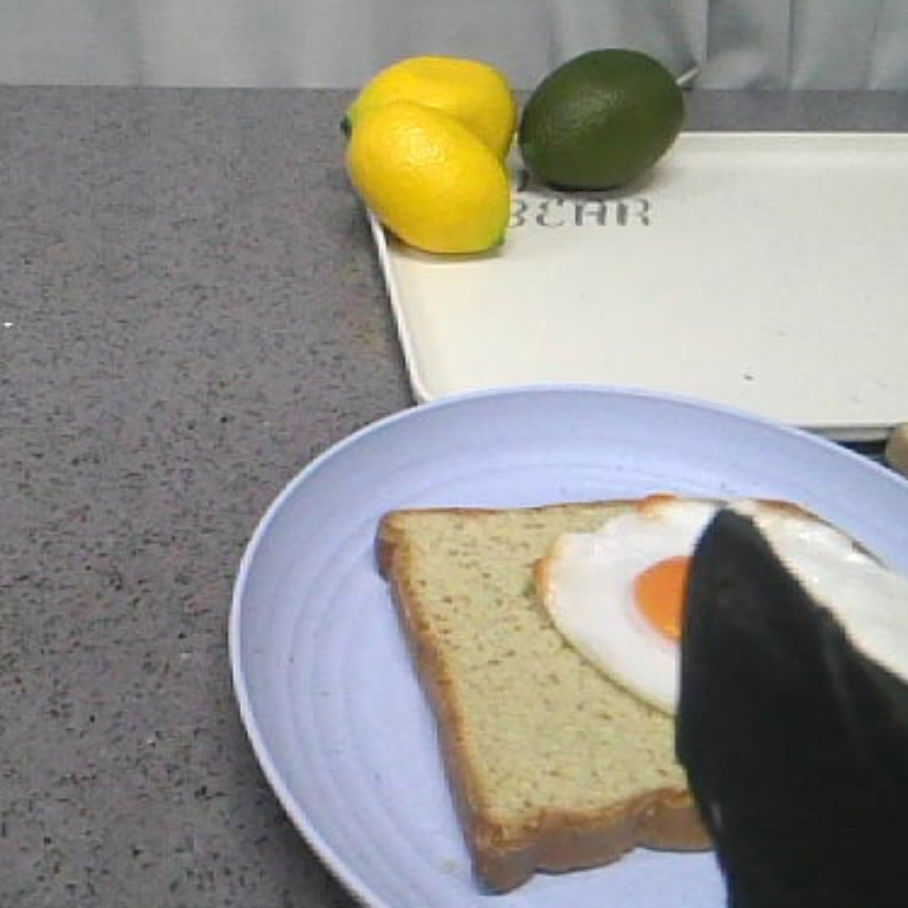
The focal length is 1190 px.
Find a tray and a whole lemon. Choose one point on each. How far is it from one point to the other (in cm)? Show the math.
Tray: at (809, 280), depth ≈ 53.0 cm
Whole lemon: at (435, 185), depth ≈ 51.2 cm
Gap across the image ≈ 17.2 cm
Depth gap = 53.0 - 51.2 = 1.8 cm
Distance = sqrt(gap across the image^2 + depth gap^2) = sqrt(17.2^2 + 1.8^2) = 17.3 cm
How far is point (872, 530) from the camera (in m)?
0.363
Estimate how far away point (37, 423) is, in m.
0.430
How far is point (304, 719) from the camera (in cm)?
30.7
